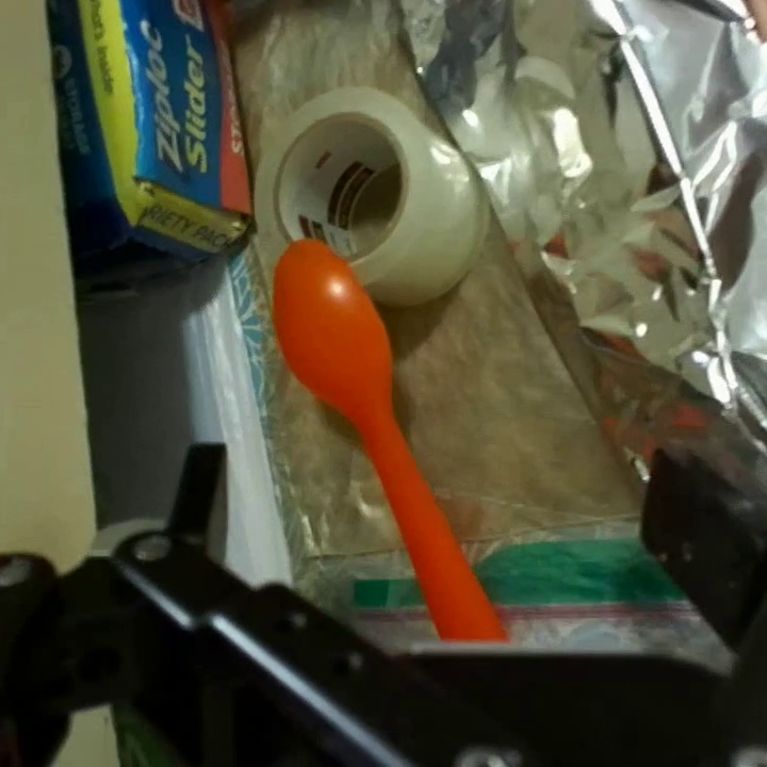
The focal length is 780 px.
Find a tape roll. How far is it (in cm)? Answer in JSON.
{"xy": [368, 184], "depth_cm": 26.6}
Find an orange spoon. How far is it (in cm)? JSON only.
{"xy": [329, 328], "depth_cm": 21.5}
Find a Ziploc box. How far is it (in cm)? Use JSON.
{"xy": [149, 129], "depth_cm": 23.3}
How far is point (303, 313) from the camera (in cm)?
21.7
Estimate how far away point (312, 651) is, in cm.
8.7
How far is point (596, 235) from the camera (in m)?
0.212
